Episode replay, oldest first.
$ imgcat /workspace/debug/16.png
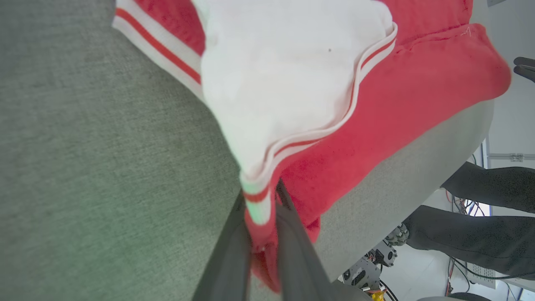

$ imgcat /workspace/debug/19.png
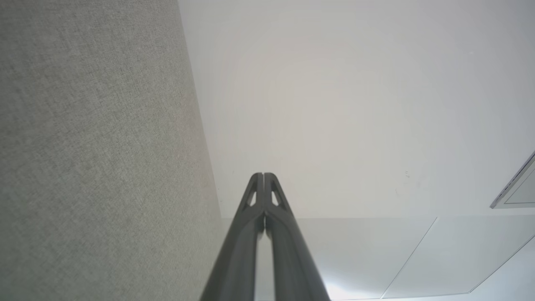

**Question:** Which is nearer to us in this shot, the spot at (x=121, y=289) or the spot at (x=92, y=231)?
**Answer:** The spot at (x=92, y=231)

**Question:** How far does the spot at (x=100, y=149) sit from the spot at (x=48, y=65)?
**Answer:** ~2.6 in

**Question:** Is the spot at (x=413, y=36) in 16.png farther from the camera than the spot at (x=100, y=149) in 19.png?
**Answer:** Yes

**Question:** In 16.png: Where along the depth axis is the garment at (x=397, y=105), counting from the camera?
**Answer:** ~7.6 in

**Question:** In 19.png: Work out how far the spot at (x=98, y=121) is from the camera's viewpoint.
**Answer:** ~6.2 in

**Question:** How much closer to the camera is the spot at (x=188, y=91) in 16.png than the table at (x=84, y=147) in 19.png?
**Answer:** 1.0 in

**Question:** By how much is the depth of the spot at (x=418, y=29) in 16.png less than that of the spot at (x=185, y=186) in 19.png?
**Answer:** 3.7 in

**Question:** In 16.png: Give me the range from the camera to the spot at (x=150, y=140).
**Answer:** ~4.5 in

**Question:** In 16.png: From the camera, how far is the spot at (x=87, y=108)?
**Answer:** ~4.0 in

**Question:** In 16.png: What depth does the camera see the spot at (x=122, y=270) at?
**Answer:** ~4.3 in

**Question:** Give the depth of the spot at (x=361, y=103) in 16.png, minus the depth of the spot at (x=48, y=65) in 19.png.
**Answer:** 2.0 in

